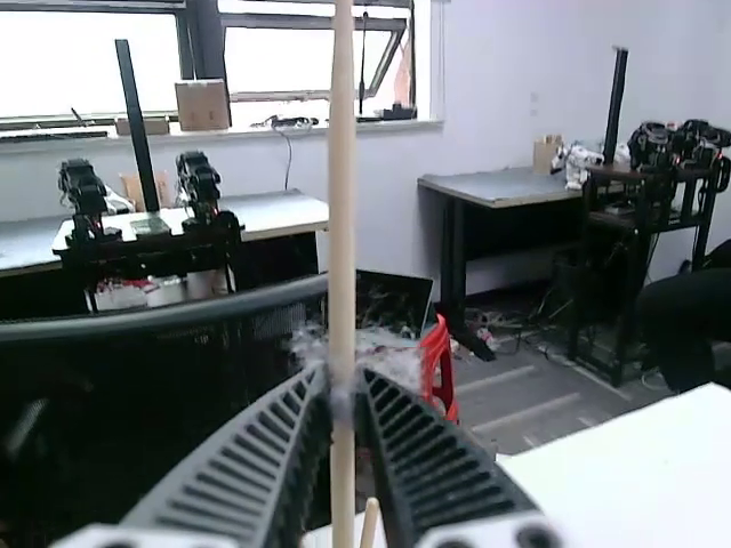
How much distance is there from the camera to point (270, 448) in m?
0.096

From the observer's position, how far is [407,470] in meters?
0.093

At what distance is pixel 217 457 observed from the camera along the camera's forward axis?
9.2 cm

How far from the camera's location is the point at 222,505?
0.272ft

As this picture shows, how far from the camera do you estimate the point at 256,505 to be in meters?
0.084

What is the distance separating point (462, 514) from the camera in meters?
0.083

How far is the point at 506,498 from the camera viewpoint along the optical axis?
0.086 meters

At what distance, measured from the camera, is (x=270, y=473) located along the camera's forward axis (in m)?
0.090
